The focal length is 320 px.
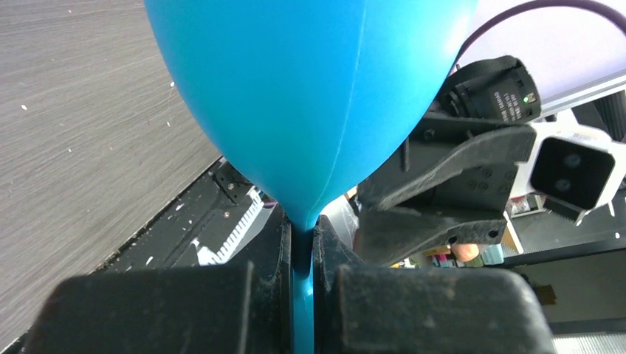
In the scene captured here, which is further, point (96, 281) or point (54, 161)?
point (54, 161)

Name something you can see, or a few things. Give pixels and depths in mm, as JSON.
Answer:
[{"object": "stem", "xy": [303, 254], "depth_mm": 113}, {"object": "bowl", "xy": [310, 96], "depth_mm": 67}]

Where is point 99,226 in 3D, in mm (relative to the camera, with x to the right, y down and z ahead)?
(-260, 59, 385)

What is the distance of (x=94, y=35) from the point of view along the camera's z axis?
0.461 m

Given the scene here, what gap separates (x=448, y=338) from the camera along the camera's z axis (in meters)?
0.030

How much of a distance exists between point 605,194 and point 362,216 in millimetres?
152

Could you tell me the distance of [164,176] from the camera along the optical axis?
1.587 feet

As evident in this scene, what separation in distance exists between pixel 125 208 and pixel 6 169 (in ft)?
0.409

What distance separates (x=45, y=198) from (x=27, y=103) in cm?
11.4

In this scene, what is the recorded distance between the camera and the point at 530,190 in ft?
0.749

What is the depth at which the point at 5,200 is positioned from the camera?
321 millimetres

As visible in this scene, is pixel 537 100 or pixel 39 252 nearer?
pixel 537 100

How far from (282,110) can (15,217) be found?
1.293 ft

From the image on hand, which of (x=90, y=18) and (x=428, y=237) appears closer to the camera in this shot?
(x=428, y=237)

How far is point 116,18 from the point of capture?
0.501m

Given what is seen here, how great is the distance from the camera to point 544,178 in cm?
21.8

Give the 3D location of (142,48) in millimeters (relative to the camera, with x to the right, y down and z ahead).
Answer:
(-284, -215, 525)

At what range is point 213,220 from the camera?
1.749ft
